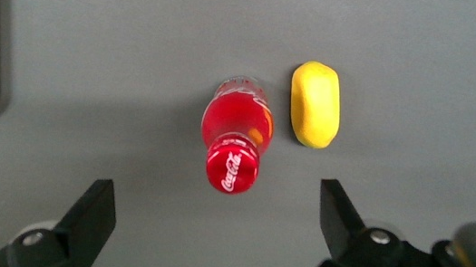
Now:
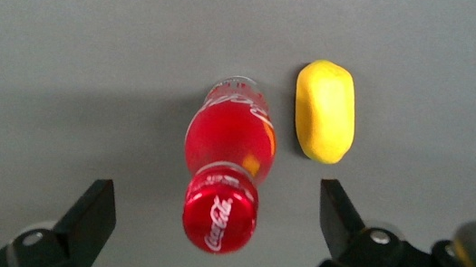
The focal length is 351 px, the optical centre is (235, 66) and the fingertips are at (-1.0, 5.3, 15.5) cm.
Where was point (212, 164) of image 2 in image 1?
[225, 134]
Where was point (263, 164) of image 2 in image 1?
[263, 138]
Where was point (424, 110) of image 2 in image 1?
[401, 105]
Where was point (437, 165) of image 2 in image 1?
[412, 152]
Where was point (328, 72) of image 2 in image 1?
[318, 71]
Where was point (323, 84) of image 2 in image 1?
[313, 81]
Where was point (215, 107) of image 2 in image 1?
[225, 96]
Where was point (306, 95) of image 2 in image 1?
[299, 90]
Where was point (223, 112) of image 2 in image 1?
[232, 100]
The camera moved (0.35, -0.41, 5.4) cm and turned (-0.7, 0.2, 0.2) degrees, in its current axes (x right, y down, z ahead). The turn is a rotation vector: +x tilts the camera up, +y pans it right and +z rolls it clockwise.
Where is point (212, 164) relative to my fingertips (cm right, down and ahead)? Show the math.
In image 1: (225, 134)
Lens distortion: small
Corrected for the turn = (225, 134) rotated by (0.7, -0.2, -0.2) degrees = (224, 130)
Shift in y = 130 - 164 = -34 px
Pixels from centre = 130 - 66 = 64 px
Depth = (focal length * move down - pixels from centre * move ahead) / shift = (351 * (-0.41) - 64 * 5.4) / (-34) = (-143.91 - 345.6) / (-34) = -489.51 / (-34) = 14.4 cm
Right of the camera = (x - centre x) * depth / focal length = (212 - 235) * 14.4 / 351 = -0.9 cm
Down from the camera = (y - centre y) * depth / focal length = (164 - 66) * 14.4 / 351 = 4.0 cm
From the fingertips = (right, down, depth) - fingertips = (-0.9, 4.0, 14.4) - (-1.0, 5.3, 15.5) = (0.1, -1.3, -1.1) cm
Is that point where the fingertips would close? maybe
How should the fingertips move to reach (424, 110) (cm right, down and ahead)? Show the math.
In image 1: (401, 105)
Lens distortion: small
Corrected for the turn = (401, 105) rotated by (0.7, -0.2, -0.2) degrees = (399, 100)
Shift in x = 399 - 424 = -25 px
Pixels from centre = 399 - 235 = 164 px
Depth = (focal length * move right - pixels from centre * move ahead) / shift = (351 * 0.35 - 164 * 5.4) / (-25) = (122.85 - 885.6) / (-25) = -762.75 / (-25) = 30.5 cm
Right of the camera ~ 16.6 cm
Down from the camera ~ 3.9 cm
From the fingertips = (right, down, depth) - fingertips = (16.6, 3.9, 30.5) - (-1.0, 5.3, 15.5) = (17.6, -1.4, 15.0) cm
Is that point where the fingertips would close? no
